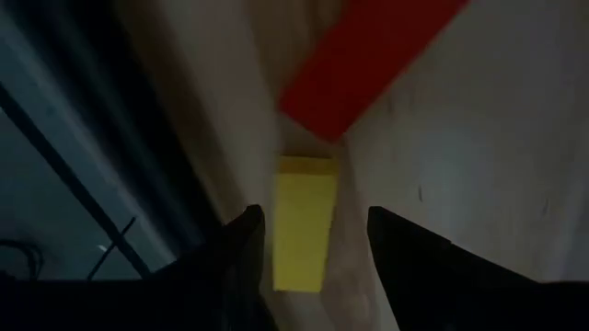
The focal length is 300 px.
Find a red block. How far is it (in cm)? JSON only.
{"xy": [363, 57], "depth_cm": 8.6}
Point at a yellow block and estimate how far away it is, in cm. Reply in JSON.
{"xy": [302, 223], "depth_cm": 12.4}
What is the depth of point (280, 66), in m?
0.104
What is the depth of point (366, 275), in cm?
16.2
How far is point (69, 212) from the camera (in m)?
1.328
